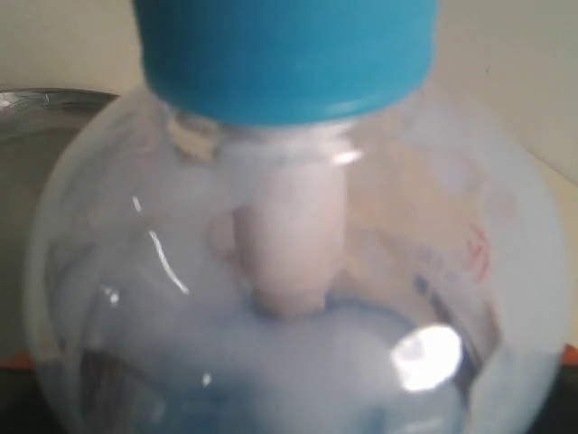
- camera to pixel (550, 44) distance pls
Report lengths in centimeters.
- Approximately 41.2 centimeters.
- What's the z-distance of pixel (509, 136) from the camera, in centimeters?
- Approximately 45.6 centimeters.
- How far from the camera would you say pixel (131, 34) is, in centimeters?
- Approximately 42.3 centimeters.
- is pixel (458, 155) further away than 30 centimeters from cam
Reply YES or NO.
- YES.
